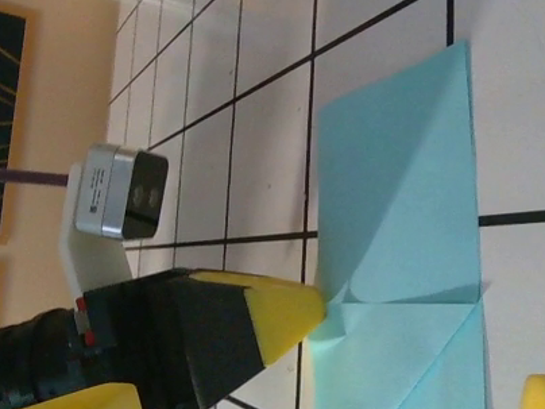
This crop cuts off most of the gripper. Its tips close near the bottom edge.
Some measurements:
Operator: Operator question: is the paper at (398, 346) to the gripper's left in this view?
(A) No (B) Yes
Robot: A
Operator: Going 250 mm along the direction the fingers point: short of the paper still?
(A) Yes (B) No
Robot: B
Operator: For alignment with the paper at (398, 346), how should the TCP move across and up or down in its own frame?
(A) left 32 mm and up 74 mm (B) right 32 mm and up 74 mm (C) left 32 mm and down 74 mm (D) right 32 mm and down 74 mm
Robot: D
